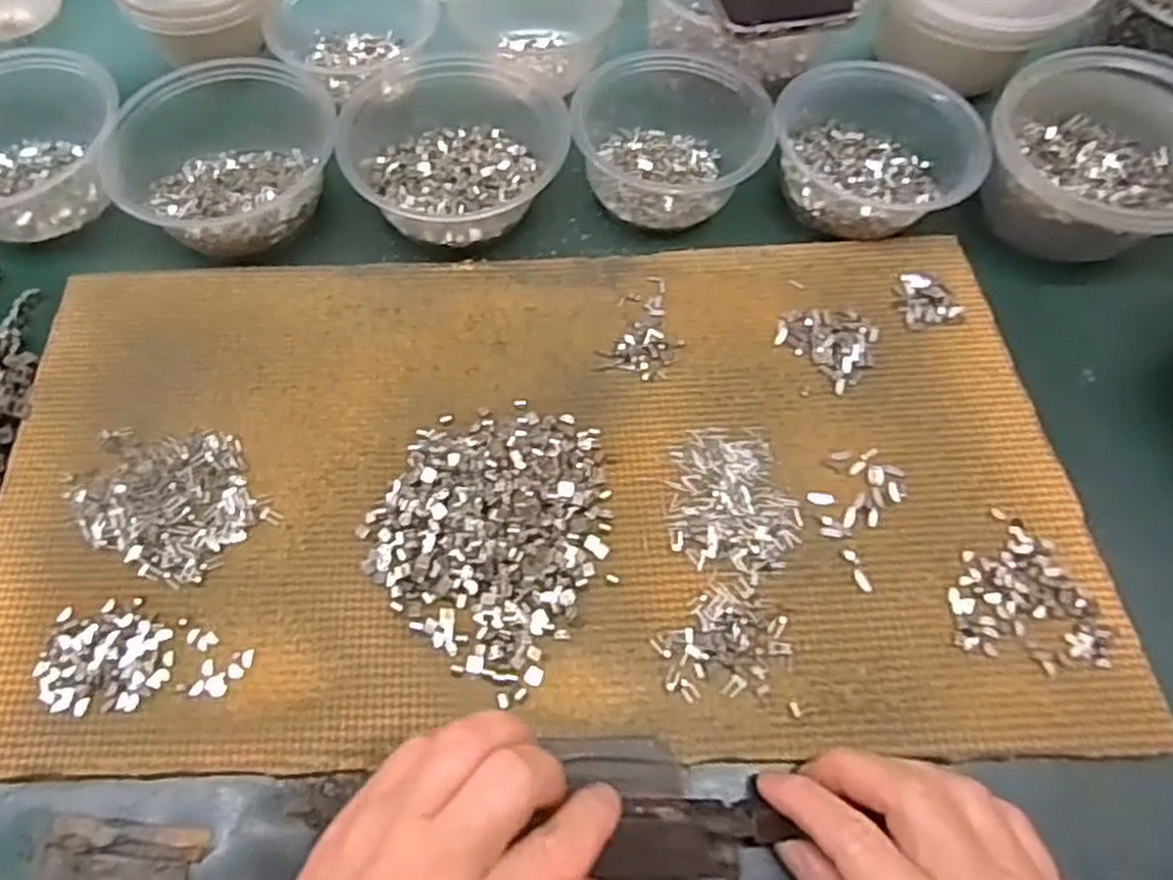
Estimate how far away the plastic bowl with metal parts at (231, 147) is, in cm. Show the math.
Endpoints: (98, 160), (330, 159)
Actual size ≈ 14.5 cm
Size in the image = sqrt((330 - 98)^2 + (160 - 159)^2) = 232 px
Focal length ≈ 770 px
Distance from the camera = focal length * actual size / size in the image = 770 * 14.5 / 232 = 48.1 cm
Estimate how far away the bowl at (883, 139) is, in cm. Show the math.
Endpoints: (776, 147), (990, 147)
Actual size ≈ 12.8 cm
Size in the image = 990 - 776 = 214 px
Distance from the camera = focal length * actual size / size in the image = 770 * 12.8 / 214 = 46.1 cm
